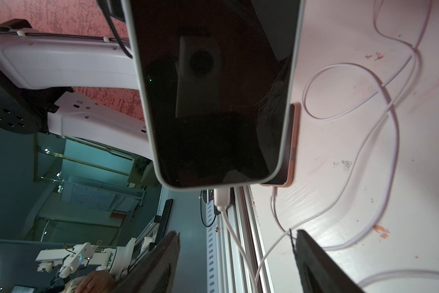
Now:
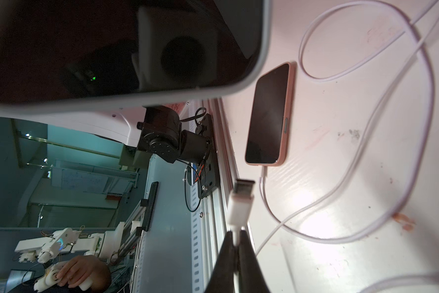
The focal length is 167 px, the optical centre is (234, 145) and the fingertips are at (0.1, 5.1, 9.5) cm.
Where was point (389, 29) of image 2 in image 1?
[368, 87]
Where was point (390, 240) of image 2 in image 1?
[372, 245]
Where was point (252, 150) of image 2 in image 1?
[265, 173]
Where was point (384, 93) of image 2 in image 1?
[366, 135]
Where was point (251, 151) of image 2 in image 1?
[264, 174]
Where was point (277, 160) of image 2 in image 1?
[285, 182]
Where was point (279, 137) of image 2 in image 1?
[287, 163]
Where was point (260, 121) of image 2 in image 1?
[273, 150]
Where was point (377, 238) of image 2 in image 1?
[363, 244]
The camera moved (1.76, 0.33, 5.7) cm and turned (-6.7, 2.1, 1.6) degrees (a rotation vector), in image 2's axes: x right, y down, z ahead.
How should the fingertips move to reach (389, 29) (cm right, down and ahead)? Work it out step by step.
Same point in image 1: (368, 87)
Lens distortion: small
With the camera's turn undone = (368, 87) rotated by (6.7, -2.1, -1.6) degrees = (363, 62)
Shift in y = 62 - 29 = 33 px
Pixels from centre = 62 - 145 = -83 px
Depth = (focal length * move down - pixels from centre * move ahead) / shift = (167 * 0.33 - (-83) * 5.7) / 33 = (55.11 - (-473.1)) / 33 = 528.21 / 33 = 16.0 cm
Right of the camera ≈ 15.0 cm
Down from the camera ≈ -10.4 cm
Offset = (right, down, depth) - fingertips = (15.0, -10.4, 16.0) - (0.1, 5.1, 9.5) = (14.9, -15.5, 6.5) cm
Is that point where the fingertips would close? no
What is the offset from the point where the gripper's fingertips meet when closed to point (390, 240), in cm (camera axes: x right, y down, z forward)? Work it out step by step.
Same point in image 1: (372, 245)
Lens distortion: small
With the camera's turn undone = (372, 245) rotated by (6.7, -2.1, -1.6) degrees = (357, 214)
Shift in x = 357 - 390 = -33 px
Pixels from centre = 357 - 234 = 123 px
Depth = (focal length * move right - pixels from centre * move ahead) / shift = (167 * 1.76 - 123 * 5.7) / (-33) = (293.92 - 701.1) / (-33) = -407.18 / (-33) = 12.3 cm
Right of the camera ≈ 11.6 cm
Down from the camera ≈ 6.5 cm
Offset = (right, down, depth) - fingertips = (11.6, 6.5, 12.3) - (0.1, 5.1, 9.5) = (11.5, 1.4, 2.8) cm
Is that point where the fingertips would close? no
